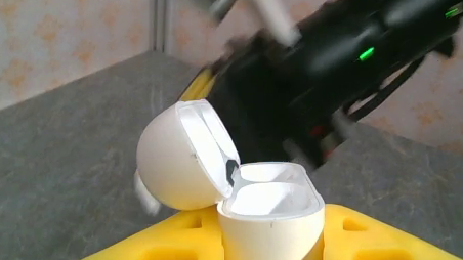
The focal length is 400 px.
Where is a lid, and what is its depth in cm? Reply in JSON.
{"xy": [187, 158], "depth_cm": 7.2}
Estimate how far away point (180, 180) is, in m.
0.074
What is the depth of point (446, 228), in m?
0.533
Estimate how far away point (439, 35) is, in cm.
23.2
